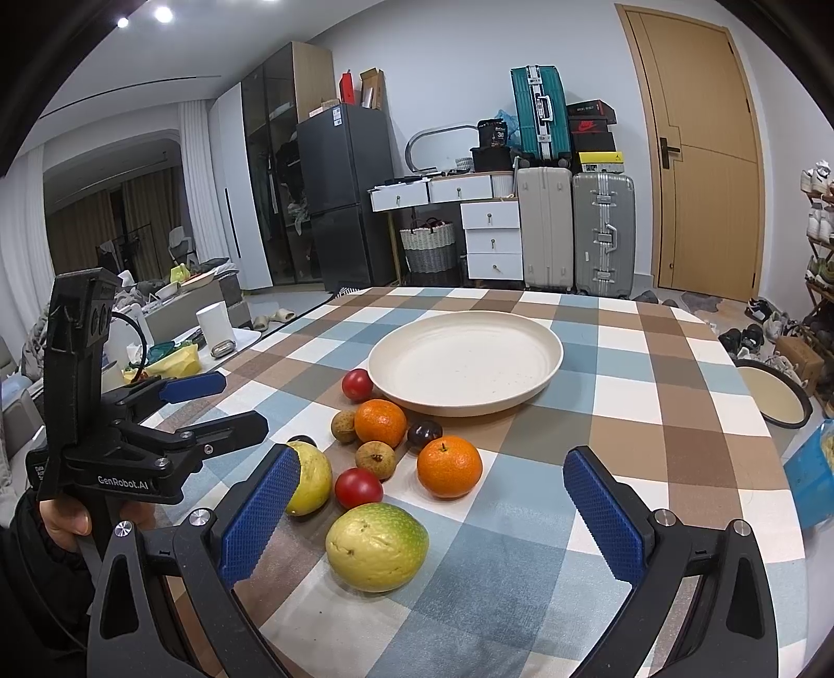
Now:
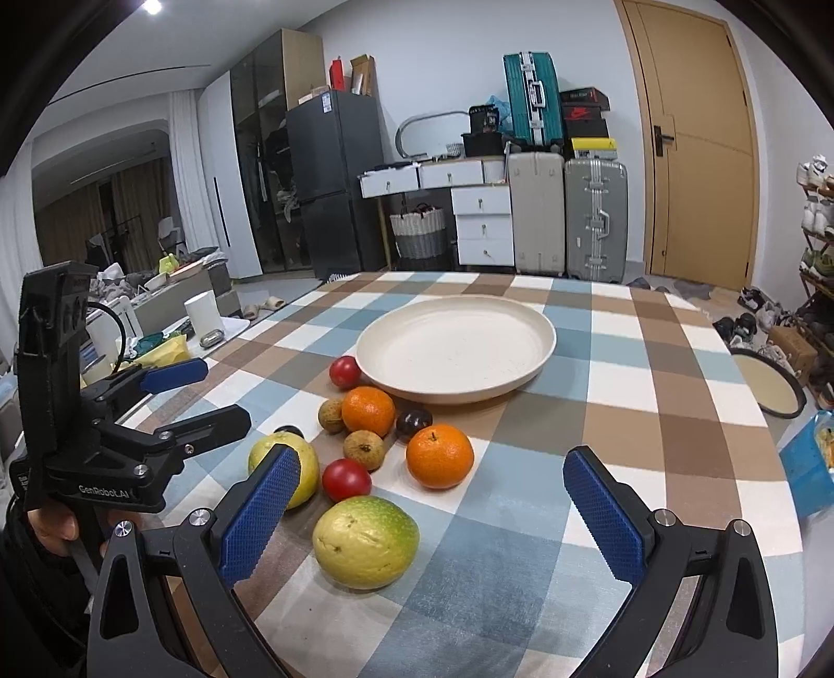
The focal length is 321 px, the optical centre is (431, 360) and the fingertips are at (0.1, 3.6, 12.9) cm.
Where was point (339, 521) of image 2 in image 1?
[352, 526]
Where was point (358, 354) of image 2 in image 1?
[370, 368]
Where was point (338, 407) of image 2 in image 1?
[351, 419]
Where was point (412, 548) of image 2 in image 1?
[422, 553]
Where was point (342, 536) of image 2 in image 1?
[355, 540]
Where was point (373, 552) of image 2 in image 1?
[384, 555]
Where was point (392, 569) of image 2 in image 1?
[402, 573]
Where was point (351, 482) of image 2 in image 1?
[363, 490]
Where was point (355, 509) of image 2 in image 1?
[367, 514]
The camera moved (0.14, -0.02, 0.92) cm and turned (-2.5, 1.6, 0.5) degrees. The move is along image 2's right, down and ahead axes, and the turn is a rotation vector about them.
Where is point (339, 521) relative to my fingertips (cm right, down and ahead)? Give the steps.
Same point in image 1: (352, 526)
Lens distortion: too large to triangulate
Depth by eye: about 13.8 cm
Right of the camera: about -4.5 cm
Down from the camera: about 7.8 cm
Offset = (right, down, depth) - fingertips = (-4.5, 7.8, 13.8) - (0.1, 3.6, 12.9) = (-4.6, 4.2, 0.9) cm
Would closing now pinch that exact spot? no
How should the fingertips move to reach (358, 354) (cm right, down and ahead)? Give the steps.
Same point in image 1: (370, 368)
Lens distortion: small
Corrected for the turn = (370, 368) rotated by (2.5, -1.6, -0.5) degrees = (361, 355)
Parallax in x = 361 - 358 = 3 px, too small to triangulate
Depth by eye: about 31.8 cm
Right of the camera: about -7.4 cm
Down from the camera: about -0.6 cm
Offset = (right, down, depth) - fingertips = (-7.4, -0.6, 31.8) - (0.1, 3.6, 12.9) = (-7.5, -4.2, 18.9) cm
Would closing now pinch that exact spot? no
